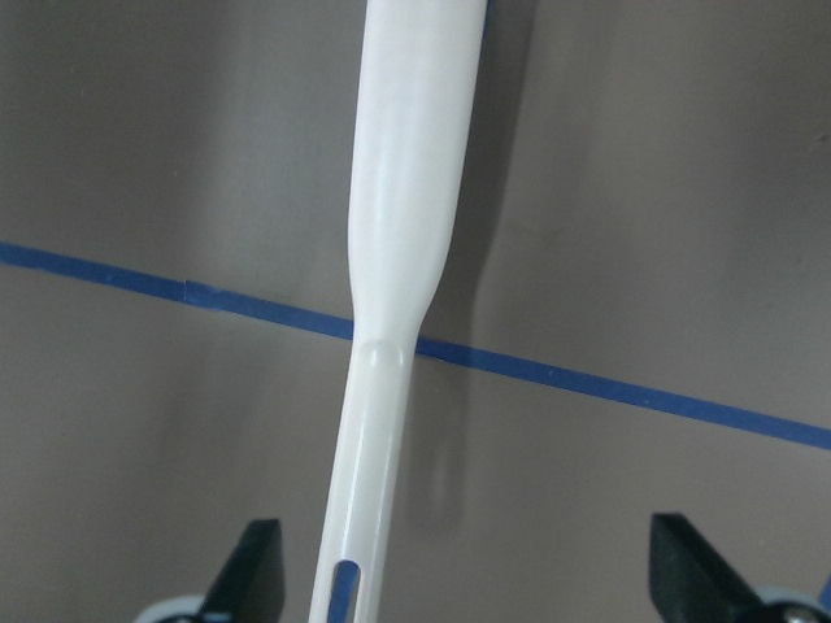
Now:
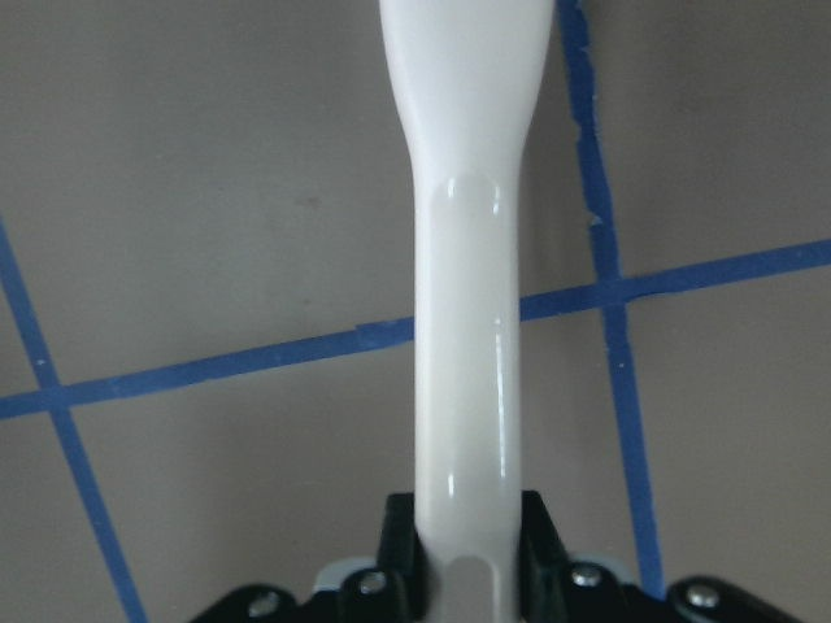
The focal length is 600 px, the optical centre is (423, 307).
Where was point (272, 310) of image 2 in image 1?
[119, 237]
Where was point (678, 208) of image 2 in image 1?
[473, 300]
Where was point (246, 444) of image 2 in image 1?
[53, 336]
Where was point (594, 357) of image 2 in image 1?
hidden
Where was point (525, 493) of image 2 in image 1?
on the gripper
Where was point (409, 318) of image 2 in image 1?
[231, 293]
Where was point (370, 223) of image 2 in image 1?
[230, 204]
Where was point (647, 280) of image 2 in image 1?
[429, 345]
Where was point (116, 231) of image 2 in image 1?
[7, 111]
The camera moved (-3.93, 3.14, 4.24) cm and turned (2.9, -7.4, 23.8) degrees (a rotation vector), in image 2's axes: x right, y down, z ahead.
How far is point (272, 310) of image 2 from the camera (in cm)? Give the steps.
Match in image 1: (119, 237)
Lens distortion: small
With the camera's turn undone = (119, 237) rotated by (-2.9, 7.4, -23.8) degrees = (213, 376)
Parallax in y = 376 - 310 = 66 px
Pixels from centre = 376 - 307 = 69 px
Depth = (focal length × move down - pixels from centre × move ahead) / parallax = (600 × 3.14 - 69 × 4.24) / 66 = (1884 - 292.56) / 66 = 1591.44 / 66 = 24.1 cm
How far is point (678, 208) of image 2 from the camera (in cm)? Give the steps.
Match in image 1: (473, 300)
Lens distortion: small
With the camera's turn undone = (473, 300) rotated by (-2.9, 7.4, -23.8) degrees = (549, 294)
Parallax in x = 549 - 678 = -129 px
Pixels from centre = 549 - 423 = 126 px
Depth = (focal length × move right - pixels from centre × move ahead) / parallax = (600 × (-3.93) - 126 × 4.24) / (-129) = (-2358 - 534.24) / (-129) = -2892.24 / (-129) = 22.4 cm
